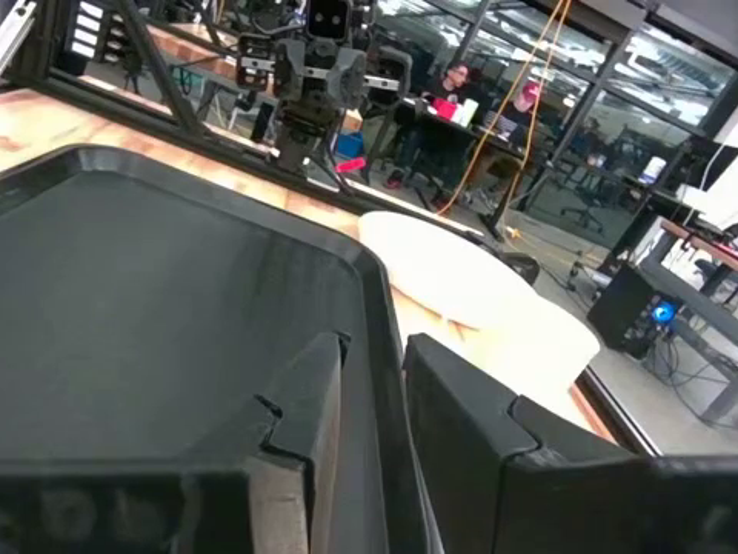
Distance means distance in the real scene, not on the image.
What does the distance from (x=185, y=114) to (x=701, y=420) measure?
11.025 feet

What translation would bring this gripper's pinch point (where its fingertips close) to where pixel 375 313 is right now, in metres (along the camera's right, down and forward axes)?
(0.003, 0.016, 0.381)

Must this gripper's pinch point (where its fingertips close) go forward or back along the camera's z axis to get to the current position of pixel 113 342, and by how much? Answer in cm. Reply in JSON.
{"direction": "forward", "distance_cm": 20.3}

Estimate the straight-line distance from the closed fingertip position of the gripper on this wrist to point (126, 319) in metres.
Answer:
0.29

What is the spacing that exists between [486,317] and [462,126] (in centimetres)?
362.0

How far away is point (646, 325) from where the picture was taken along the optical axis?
3393mm

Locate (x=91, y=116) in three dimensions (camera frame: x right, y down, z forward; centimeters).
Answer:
(-38.2, -22.1, 65.9)

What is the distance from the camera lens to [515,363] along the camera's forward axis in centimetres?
54.8

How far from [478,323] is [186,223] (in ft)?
1.12

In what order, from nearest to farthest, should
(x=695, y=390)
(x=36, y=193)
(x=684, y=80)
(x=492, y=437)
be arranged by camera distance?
1. (x=492, y=437)
2. (x=36, y=193)
3. (x=695, y=390)
4. (x=684, y=80)

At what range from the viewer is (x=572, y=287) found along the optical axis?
404.6 centimetres

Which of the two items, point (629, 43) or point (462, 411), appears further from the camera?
point (629, 43)

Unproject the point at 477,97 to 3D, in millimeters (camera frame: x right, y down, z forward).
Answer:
(890, -1483, 4194)

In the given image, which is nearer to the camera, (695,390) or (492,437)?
(492,437)

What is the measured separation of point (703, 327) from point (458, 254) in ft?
11.28

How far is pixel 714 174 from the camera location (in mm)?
3725

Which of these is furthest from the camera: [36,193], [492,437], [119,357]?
[36,193]

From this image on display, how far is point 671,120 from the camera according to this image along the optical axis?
4426mm

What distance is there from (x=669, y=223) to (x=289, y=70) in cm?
360.1

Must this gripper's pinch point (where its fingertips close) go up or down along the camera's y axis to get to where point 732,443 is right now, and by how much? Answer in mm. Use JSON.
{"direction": "down", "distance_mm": 904}

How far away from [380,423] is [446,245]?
0.39 metres

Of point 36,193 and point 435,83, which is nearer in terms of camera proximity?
point 36,193

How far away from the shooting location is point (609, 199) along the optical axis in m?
4.53

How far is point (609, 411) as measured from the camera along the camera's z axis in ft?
1.68

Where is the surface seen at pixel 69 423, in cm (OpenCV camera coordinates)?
(-15.6, 7.7, 24.9)

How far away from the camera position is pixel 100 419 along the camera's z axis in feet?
0.85

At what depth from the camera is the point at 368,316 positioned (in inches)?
19.46
